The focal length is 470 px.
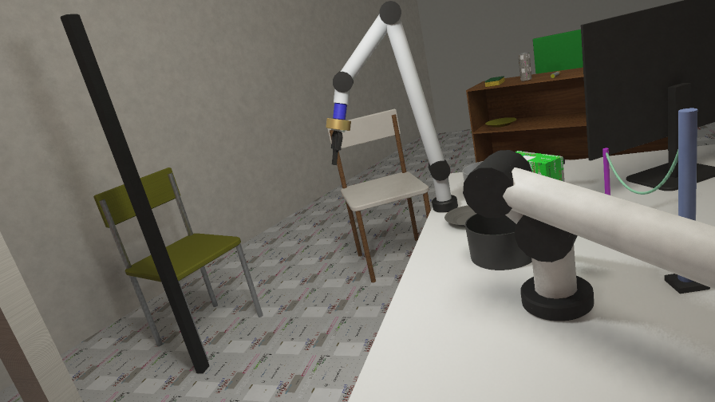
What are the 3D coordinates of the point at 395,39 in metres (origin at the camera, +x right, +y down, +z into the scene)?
(0.113, -0.482, 1.417)

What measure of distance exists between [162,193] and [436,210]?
1.578 m

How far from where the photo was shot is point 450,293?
109.9cm

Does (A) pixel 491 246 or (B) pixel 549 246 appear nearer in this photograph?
(B) pixel 549 246

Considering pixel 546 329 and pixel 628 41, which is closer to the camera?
pixel 546 329

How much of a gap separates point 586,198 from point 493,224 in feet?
1.688

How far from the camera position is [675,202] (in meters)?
1.288

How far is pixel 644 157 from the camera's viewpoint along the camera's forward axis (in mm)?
1665

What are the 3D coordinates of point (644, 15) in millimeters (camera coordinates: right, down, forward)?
(774, -500, 1280)

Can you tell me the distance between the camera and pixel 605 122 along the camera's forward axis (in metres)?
1.332

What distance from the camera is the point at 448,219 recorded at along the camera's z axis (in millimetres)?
1463

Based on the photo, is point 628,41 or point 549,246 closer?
point 549,246

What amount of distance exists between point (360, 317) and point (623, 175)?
1.335m

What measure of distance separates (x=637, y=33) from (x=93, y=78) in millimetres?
1801

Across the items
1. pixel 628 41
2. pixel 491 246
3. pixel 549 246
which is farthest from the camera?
pixel 628 41

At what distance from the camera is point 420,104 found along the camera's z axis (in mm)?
1475

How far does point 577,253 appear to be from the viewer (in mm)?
1148

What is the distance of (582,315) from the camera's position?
91.5 centimetres

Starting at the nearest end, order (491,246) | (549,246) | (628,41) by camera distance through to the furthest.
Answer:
1. (549,246)
2. (491,246)
3. (628,41)

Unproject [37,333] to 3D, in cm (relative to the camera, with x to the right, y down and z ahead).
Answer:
(-102.1, 42.4, 151.6)

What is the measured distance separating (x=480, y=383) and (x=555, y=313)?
0.221 metres

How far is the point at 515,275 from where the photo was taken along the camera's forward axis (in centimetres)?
111.2

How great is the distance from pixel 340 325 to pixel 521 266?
1.343 metres
